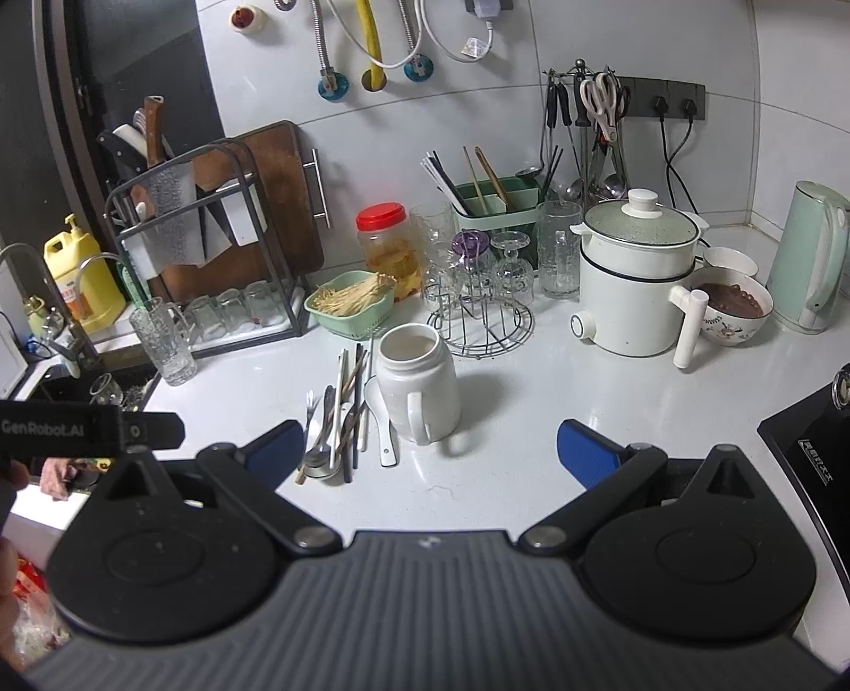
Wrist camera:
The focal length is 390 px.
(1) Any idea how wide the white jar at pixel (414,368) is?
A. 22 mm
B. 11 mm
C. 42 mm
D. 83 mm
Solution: D
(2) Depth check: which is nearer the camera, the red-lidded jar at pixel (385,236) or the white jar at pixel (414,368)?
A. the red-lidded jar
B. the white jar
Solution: B
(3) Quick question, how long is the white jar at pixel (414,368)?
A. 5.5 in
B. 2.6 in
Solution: A
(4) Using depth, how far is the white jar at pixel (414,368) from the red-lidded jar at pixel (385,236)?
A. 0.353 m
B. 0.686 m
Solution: A
